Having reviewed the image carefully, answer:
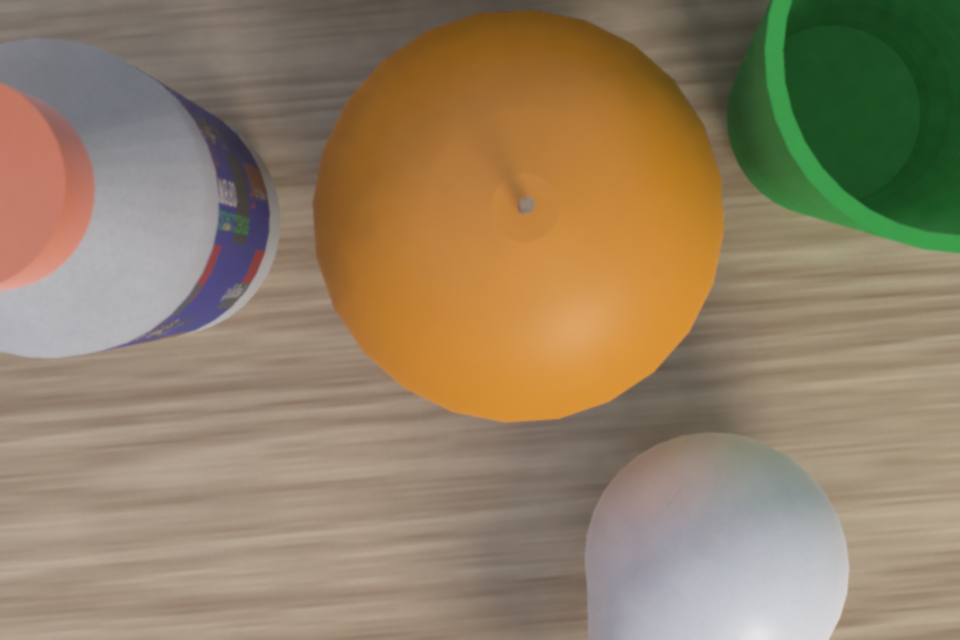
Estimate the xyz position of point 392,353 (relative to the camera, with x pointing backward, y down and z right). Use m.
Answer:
(-0.227, 0.006, -0.016)

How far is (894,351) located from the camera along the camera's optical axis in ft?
0.93

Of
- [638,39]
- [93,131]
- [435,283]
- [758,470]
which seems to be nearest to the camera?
[93,131]

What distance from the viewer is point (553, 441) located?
285 mm

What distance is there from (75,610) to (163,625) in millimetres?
21

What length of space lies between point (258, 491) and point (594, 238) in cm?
11.6

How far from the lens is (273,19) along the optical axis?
28.1 cm

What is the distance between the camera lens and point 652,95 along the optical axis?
220 millimetres

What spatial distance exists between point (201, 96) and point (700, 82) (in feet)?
0.37

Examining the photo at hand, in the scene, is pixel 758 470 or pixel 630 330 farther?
pixel 758 470

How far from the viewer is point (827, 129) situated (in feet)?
0.91

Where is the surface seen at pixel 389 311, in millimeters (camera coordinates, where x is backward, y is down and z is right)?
(-220, -2, -16)

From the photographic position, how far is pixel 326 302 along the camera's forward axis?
0.28 m

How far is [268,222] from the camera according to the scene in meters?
0.27

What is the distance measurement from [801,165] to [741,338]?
3.40 inches

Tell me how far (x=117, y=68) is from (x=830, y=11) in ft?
0.50

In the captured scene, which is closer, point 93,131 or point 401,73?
point 93,131

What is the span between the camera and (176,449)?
284 millimetres

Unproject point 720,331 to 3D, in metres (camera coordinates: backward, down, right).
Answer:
(-0.284, 0.003, 0.055)

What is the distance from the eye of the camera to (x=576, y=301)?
0.696 ft

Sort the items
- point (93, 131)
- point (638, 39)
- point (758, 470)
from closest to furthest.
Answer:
1. point (93, 131)
2. point (758, 470)
3. point (638, 39)

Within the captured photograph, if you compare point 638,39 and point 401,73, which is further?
point 638,39
